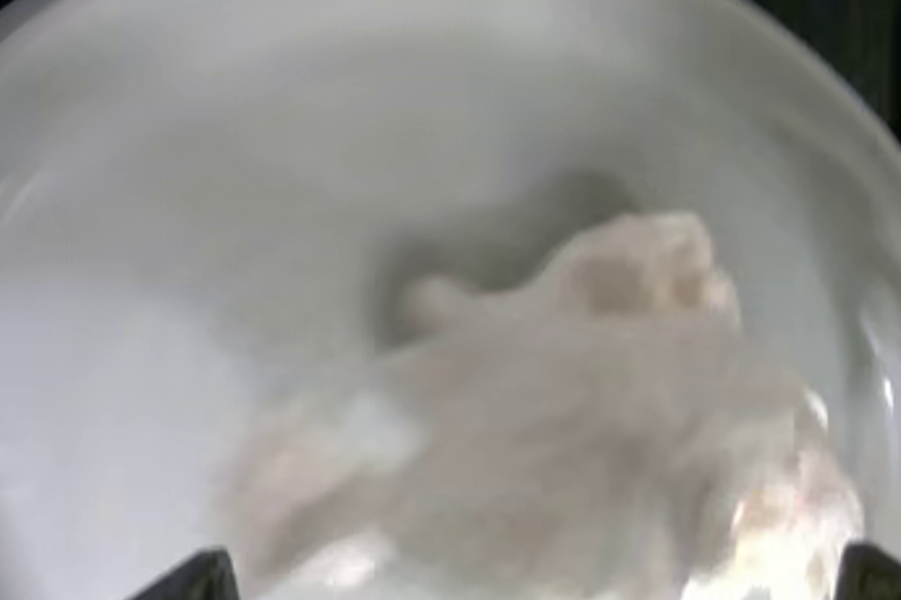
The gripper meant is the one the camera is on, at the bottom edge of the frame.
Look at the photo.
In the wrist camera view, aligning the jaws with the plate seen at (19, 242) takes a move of eighty-eight millimetres left and seventeen millimetres up.
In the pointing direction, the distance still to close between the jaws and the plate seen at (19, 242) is sixty millimetres.
